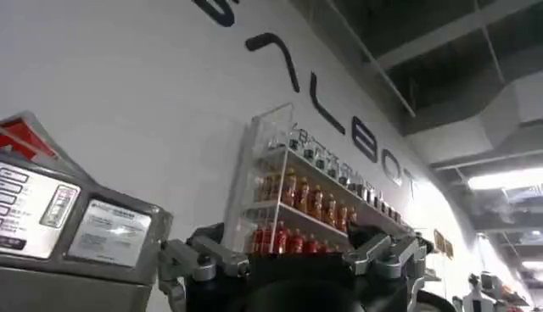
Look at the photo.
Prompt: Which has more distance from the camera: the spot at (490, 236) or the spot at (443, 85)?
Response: spot at (490, 236)

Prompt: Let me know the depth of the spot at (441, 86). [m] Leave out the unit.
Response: 2.71

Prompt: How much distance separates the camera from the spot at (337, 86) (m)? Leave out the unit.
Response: 2.01

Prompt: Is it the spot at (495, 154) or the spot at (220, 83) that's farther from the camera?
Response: spot at (495, 154)

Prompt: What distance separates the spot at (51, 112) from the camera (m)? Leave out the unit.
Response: 0.75

